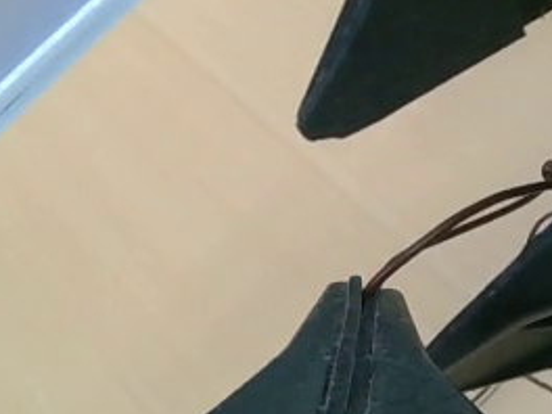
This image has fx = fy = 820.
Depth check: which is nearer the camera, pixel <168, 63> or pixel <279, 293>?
Pixel <279, 293>.

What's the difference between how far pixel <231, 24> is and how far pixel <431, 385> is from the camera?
17.2 inches.

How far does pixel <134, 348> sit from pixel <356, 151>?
6.4 inches.

